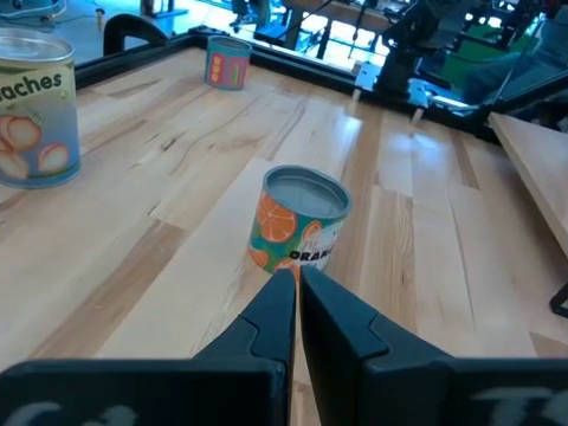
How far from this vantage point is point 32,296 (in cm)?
21.3

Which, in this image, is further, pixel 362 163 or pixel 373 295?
pixel 362 163

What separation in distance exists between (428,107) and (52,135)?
0.578 metres

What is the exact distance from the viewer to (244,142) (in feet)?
1.430

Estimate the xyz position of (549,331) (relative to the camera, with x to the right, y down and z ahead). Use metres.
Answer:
(0.206, 0.092, 0.308)

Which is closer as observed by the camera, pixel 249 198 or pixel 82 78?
pixel 249 198

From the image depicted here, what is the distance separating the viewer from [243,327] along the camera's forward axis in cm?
6.9

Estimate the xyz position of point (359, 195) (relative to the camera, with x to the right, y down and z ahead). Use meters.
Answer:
(0.077, -0.018, 0.405)

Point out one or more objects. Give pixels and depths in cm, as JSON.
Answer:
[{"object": "orange-labelled can", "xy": [302, 231], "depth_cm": 25.2}]

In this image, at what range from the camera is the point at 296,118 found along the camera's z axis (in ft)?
1.749

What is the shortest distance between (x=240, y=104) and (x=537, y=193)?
36.5 centimetres

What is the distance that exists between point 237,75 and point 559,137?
0.494 m

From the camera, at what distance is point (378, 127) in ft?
1.921

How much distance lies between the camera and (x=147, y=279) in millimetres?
246

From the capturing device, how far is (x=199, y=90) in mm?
529

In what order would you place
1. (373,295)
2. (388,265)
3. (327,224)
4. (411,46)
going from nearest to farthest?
1. (327,224)
2. (373,295)
3. (388,265)
4. (411,46)

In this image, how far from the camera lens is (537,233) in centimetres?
43.5

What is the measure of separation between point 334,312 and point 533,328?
30.2 centimetres
